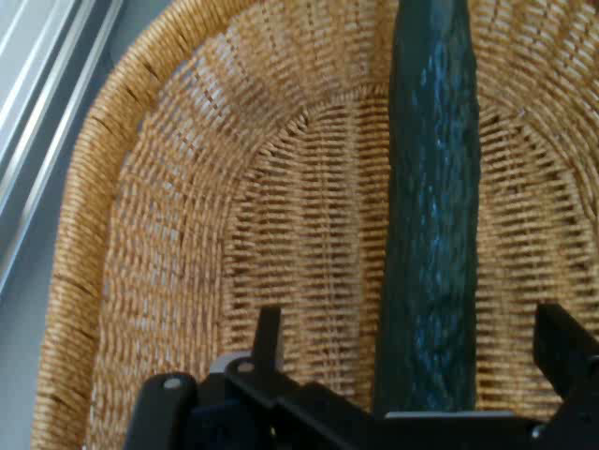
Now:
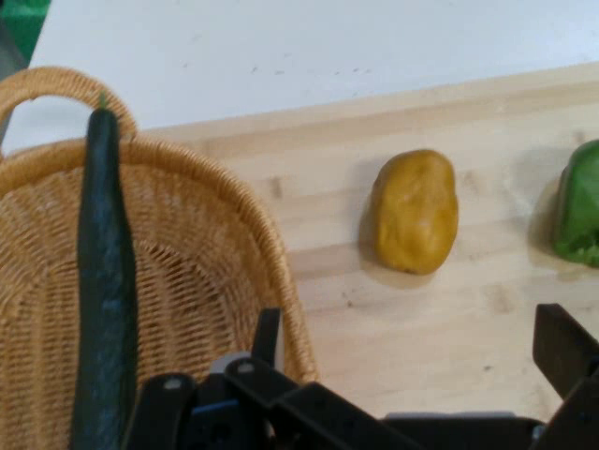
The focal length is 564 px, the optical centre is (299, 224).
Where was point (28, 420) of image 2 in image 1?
[287, 305]
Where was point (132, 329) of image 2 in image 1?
[481, 197]
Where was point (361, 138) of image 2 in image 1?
out of view
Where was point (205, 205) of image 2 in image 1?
[556, 34]
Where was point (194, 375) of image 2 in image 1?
[530, 282]
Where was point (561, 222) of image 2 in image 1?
out of view
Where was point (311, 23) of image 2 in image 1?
out of view
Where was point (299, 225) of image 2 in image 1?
out of view
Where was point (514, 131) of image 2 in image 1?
out of view
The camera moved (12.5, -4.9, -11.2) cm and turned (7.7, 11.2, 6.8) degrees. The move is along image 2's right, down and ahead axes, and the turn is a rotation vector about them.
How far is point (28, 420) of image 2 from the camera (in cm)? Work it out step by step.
Match in image 1: (287, 305)
Lens distortion: small
Corrected for the turn = (287, 305) rotated by (-7.7, -11.2, -6.8) degrees = (188, 395)
Parallax in x = 188 − 28 = 160 px
Pixels from centre = 188 − 299 = -111 px
Depth = (focal length × move right − pixels from centre × move ahead) ÷ parallax = (564 × 12.5 − (-111) × (-11.2)) ÷ 160 = (7050 − 1243.2) ÷ 160 = 5806.8 ÷ 160 = 36.3 cm
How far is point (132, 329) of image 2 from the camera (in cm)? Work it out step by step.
Match in image 1: (481, 197)
Lens distortion: small
Corrected for the turn = (481, 197) rotated by (-7.7, -11.2, -6.8) degrees = (365, 258)
Parallax in x = 365 − 132 = 233 px
Pixels from centre = 365 − 299 = 66 px
Depth = (focal length × move right − pixels from centre × move ahead) ÷ parallax = (564 × 12.5 − 66 × (-11.2)) ÷ 233 = (7050 − (-739.2)) ÷ 233 = 7789.2 ÷ 233 = 33.4 cm
